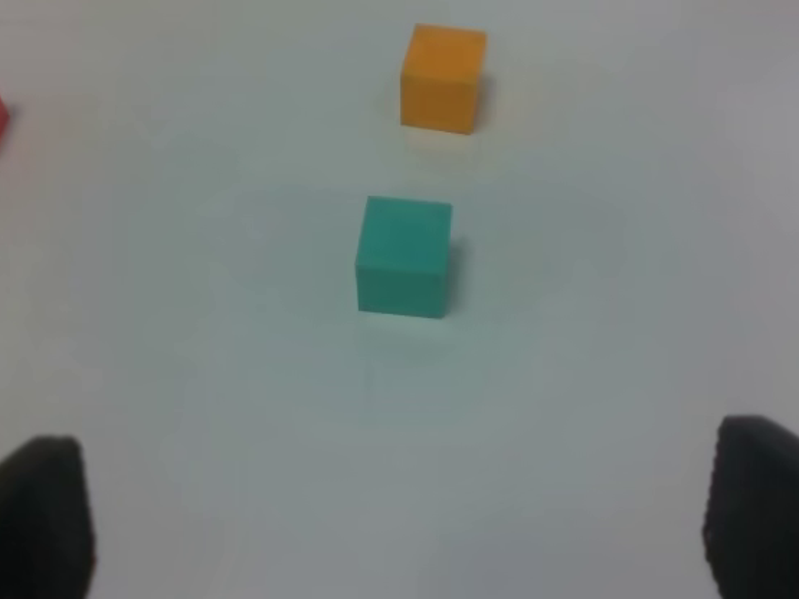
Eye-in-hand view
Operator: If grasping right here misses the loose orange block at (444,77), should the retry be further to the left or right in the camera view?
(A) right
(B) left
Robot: (A) right
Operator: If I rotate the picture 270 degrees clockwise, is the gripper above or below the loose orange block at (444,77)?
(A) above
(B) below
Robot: (B) below
